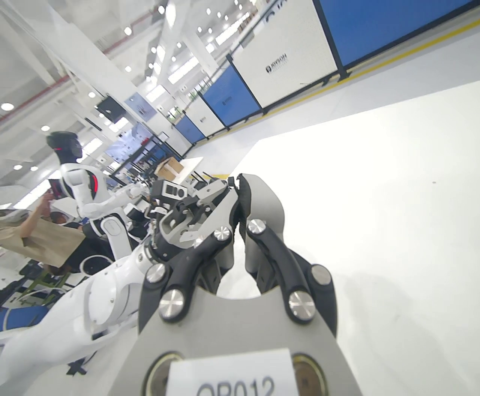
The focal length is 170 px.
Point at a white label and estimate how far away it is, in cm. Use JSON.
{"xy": [265, 373], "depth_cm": 4.4}
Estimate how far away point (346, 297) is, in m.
0.207
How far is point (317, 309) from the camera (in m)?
0.061
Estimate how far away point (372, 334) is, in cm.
17.4
